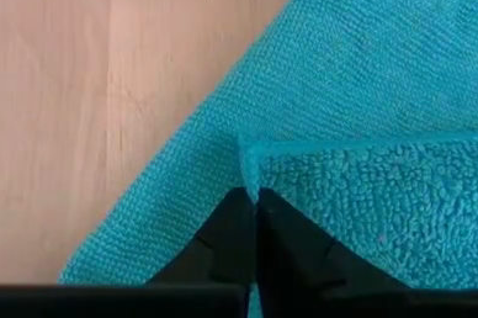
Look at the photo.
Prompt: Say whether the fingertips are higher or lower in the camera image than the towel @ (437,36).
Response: lower

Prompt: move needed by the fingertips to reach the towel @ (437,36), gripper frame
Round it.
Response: right by 6 centimetres, up by 4 centimetres and forward by 3 centimetres

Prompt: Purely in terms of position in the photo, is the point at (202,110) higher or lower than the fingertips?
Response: higher

